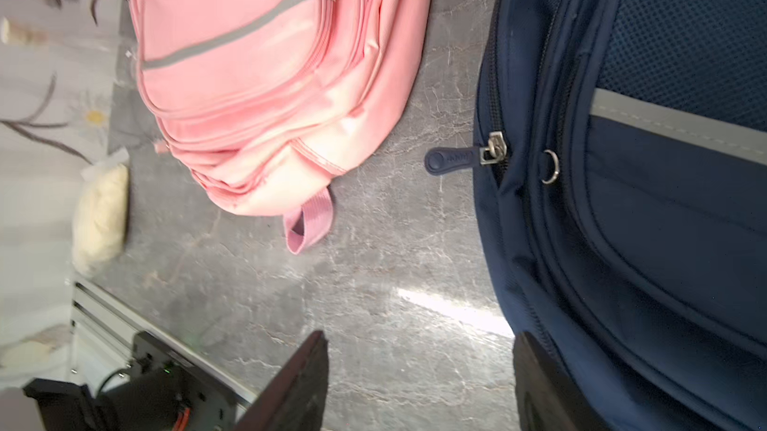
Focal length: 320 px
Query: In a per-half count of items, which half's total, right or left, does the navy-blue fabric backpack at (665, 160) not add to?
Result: left
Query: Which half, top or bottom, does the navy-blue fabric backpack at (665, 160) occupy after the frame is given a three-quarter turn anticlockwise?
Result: bottom
